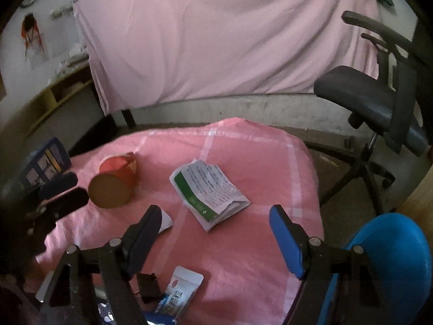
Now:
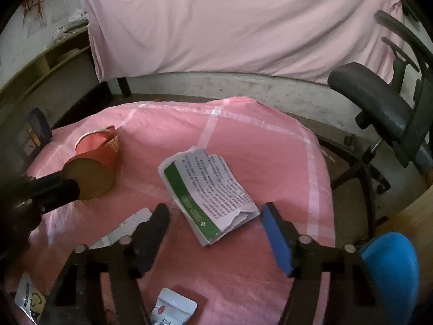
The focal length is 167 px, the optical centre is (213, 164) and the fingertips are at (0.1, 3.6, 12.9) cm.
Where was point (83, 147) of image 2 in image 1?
[106, 167]
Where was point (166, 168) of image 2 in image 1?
[175, 177]
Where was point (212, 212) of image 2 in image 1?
[211, 204]
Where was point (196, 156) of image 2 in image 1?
[197, 166]
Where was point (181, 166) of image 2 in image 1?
[186, 174]
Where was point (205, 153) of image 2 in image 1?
[204, 163]
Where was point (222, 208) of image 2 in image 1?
[219, 200]
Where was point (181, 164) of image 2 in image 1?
[186, 173]
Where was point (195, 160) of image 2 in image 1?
[196, 169]
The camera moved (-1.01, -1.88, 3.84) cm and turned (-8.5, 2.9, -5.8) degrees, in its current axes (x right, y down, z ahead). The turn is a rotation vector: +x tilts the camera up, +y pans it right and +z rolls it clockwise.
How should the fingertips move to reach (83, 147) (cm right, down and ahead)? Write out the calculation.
In image 1: (106, 167)
Lens distortion: too large to triangulate
Depth by eye ≈ 13.0 cm
Right of the camera ≈ -13.1 cm
Down from the camera ≈ -1.7 cm
From the fingertips = (right, down, depth) − fingertips = (-13.1, -1.7, 13.0) − (0.1, 3.6, 12.9) = (-13.2, -5.3, 0.1) cm
Is that point where the fingertips would close? no
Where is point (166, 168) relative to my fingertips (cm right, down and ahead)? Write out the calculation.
In image 1: (175, 177)
Lens distortion: small
With the camera's turn undone = (175, 177) rotated by (8.5, -2.9, 5.8) degrees = (166, 148)
Shift in y = 148 − 168 = -20 px
Pixels from centre = 148 − 164 = -16 px
Depth = (focal length × move down − pixels from centre × move ahead) / shift = (167 × (-1.88) − (-16) × 3.84) / (-20) = (-313.96 − (-61.44)) / (-20) = -252.52 / (-20) = 12.6 cm
Right of the camera = (x − centre x) × depth / focal length = (166 − 213) × 12.6 / 167 = -3.5 cm
Down from the camera = (y − centre y) × depth / focal length = (168 − 164) × 12.6 / 167 = 0.3 cm
From the fingertips = (right, down, depth) − fingertips = (-3.5, 0.3, 12.6) − (0.1, 3.6, 12.9) = (-3.6, -3.3, -0.3) cm
Is that point where the fingertips would close? no
